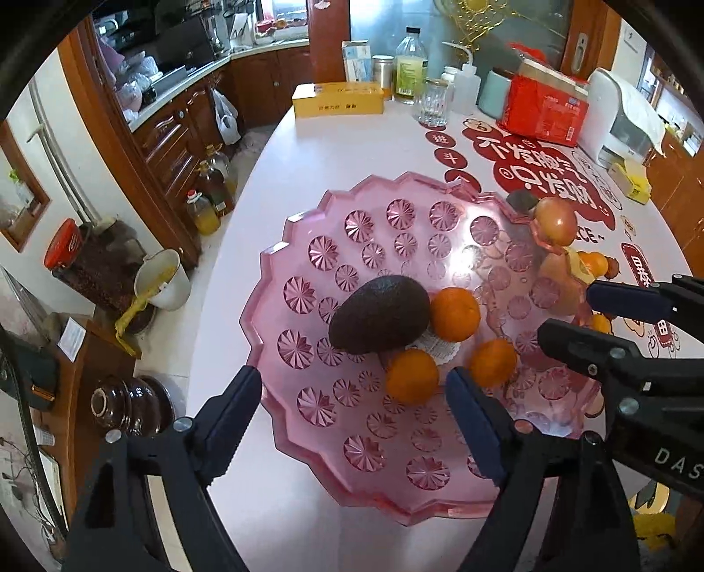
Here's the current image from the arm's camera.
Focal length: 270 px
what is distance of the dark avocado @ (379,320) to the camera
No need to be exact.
19 centimeters
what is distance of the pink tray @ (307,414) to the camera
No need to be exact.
16 centimeters
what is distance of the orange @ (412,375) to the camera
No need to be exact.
18 centimeters
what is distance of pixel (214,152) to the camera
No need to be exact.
121 centimeters
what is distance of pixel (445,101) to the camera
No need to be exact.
42 centimeters
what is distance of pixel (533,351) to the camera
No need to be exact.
20 centimeters
